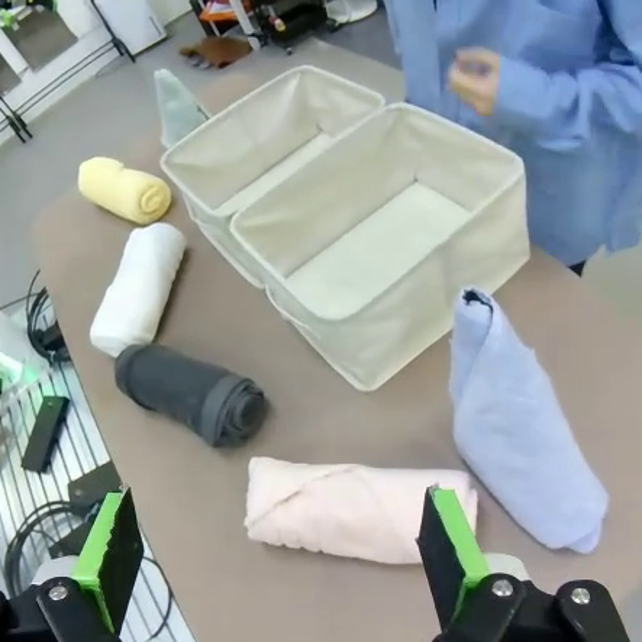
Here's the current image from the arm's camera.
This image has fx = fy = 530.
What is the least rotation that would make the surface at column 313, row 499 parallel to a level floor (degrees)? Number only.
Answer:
14
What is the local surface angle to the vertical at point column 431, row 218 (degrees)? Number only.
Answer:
89
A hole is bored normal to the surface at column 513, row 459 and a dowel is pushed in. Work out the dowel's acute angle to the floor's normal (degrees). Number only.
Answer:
60
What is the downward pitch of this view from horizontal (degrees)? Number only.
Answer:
53
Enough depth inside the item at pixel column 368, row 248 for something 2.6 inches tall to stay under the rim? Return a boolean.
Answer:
true
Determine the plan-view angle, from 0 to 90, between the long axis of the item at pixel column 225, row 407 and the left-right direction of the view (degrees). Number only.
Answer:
29
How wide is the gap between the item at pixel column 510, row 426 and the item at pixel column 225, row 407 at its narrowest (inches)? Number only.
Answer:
8.2
